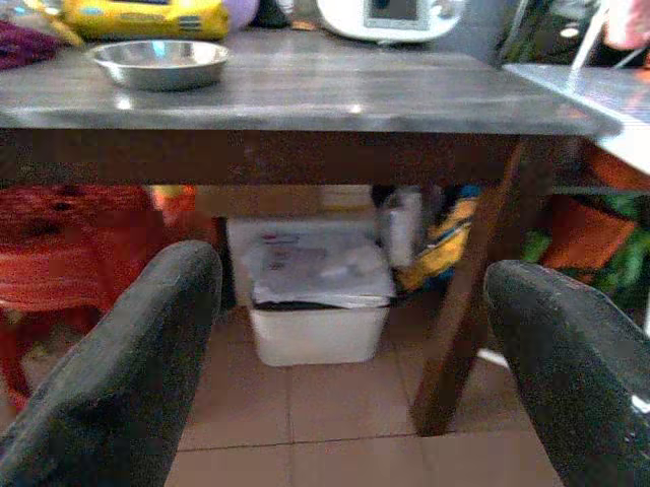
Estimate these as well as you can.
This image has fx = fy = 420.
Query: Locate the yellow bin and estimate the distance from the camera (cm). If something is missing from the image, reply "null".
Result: null
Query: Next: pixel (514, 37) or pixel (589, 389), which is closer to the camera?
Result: pixel (589, 389)
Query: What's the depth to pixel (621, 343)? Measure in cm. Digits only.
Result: 6.6
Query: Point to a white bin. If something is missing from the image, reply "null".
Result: (317, 338)
